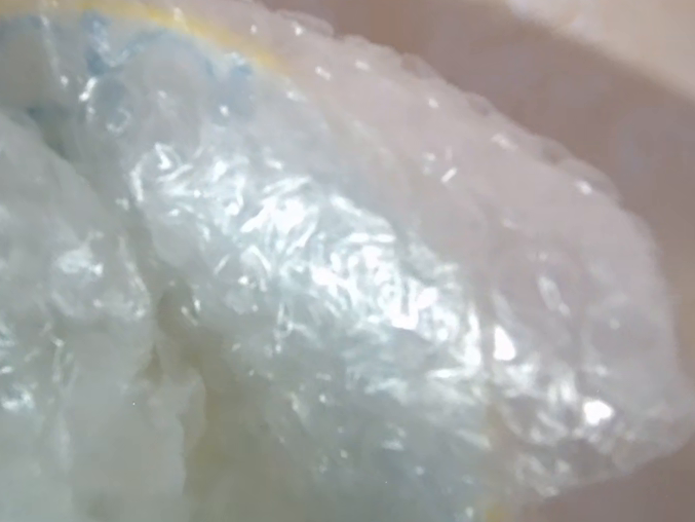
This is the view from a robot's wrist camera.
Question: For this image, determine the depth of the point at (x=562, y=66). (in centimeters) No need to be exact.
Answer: around 15 cm

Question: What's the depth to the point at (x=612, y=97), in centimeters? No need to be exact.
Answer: around 15 cm

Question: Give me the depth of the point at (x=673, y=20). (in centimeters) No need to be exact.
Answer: around 15 cm

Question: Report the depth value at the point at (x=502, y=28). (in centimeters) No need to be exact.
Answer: around 15 cm

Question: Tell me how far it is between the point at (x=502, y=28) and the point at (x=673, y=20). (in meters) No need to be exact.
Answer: around 0.03 m

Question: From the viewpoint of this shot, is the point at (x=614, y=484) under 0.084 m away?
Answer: no

